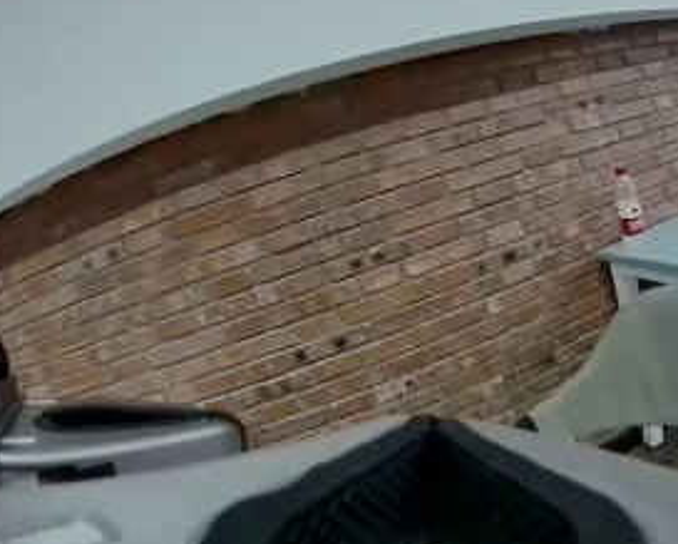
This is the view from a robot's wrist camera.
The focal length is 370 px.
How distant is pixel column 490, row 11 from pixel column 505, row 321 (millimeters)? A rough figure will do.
827 millimetres

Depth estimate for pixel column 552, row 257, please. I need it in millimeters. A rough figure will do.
940 millimetres

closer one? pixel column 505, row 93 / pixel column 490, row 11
Pixel column 490, row 11

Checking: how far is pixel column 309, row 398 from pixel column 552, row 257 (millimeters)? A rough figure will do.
777 millimetres

